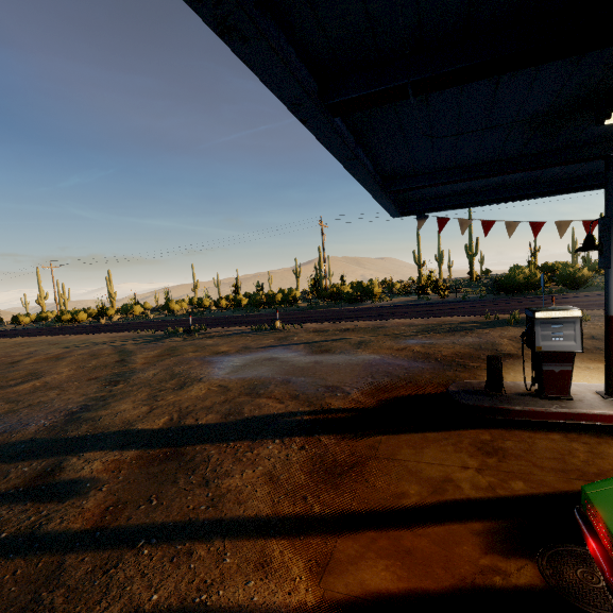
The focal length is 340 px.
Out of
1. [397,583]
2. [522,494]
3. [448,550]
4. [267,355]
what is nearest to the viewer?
[397,583]

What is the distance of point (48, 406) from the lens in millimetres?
8744

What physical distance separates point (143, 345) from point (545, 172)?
18.0 m

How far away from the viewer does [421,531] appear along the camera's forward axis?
3.27 metres

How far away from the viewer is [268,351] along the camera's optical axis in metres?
13.1

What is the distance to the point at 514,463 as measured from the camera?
4.20 m

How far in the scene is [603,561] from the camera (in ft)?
6.51

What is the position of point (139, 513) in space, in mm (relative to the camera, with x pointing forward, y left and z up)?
(3956, 1941, -2423)

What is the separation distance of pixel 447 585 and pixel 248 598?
5.28ft

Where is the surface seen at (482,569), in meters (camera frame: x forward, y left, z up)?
(2.74, -1.48, -2.21)

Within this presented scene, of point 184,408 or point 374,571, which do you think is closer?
point 374,571

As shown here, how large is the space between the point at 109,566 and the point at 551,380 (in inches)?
259

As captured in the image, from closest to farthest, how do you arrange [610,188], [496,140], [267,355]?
[496,140] → [610,188] → [267,355]

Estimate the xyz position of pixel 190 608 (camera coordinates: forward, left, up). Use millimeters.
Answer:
(2653, 915, -2394)

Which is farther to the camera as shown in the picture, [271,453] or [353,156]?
[271,453]

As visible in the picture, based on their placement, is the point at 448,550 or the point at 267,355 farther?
the point at 267,355

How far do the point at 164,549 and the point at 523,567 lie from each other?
3.28 metres

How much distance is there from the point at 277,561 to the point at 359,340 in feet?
34.1

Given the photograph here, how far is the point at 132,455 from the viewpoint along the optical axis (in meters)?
5.47

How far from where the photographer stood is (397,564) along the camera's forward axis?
288 cm

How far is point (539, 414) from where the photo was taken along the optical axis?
5.31 m

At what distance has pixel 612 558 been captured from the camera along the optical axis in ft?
6.51

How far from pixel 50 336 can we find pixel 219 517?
1263 inches
